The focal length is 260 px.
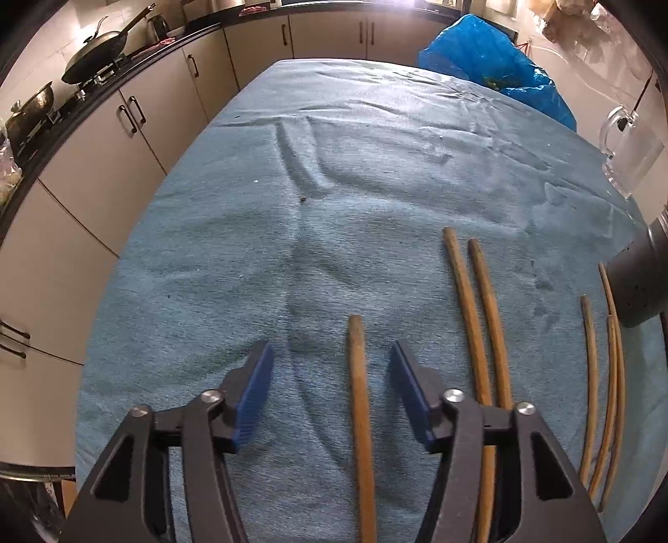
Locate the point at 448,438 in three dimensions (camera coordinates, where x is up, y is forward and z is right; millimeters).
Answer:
(-47, 59, 34)

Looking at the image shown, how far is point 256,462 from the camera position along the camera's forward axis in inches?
3.94

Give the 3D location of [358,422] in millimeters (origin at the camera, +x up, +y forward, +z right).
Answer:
(-67, 108, 13)

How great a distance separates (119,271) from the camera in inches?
5.68

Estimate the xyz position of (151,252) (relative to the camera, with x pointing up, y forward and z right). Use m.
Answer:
(0.020, 0.151, -0.130)

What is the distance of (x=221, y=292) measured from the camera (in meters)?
0.139

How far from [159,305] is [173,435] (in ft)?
0.324

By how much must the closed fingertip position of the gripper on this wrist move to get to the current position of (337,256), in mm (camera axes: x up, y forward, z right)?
(48, 16, 4)

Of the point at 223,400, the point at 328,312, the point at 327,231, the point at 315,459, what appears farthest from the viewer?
the point at 327,231

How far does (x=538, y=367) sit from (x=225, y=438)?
0.553ft

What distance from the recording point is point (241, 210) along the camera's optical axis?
16.3cm

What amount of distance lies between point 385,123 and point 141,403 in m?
0.294

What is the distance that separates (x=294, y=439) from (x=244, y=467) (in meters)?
0.032

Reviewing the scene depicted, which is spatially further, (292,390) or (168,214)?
(168,214)

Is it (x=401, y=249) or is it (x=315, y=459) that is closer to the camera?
(x=315, y=459)

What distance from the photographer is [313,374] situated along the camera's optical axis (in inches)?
4.72

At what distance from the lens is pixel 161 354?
12.1 cm

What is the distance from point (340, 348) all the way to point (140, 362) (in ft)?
0.399

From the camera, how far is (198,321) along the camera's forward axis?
13.1 centimetres

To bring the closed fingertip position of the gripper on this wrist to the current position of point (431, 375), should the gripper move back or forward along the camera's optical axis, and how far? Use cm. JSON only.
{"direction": "back", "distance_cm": 4.2}

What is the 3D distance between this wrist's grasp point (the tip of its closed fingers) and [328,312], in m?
0.018

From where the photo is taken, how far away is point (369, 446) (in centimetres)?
10.2

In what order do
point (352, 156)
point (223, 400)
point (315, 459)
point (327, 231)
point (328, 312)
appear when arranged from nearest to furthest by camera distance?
1. point (223, 400)
2. point (315, 459)
3. point (328, 312)
4. point (327, 231)
5. point (352, 156)

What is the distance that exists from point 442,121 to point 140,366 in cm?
33.3

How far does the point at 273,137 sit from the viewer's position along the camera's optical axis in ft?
0.655

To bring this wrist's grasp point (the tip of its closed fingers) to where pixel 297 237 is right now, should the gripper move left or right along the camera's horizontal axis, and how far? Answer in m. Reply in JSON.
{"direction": "left", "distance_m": 0.021}
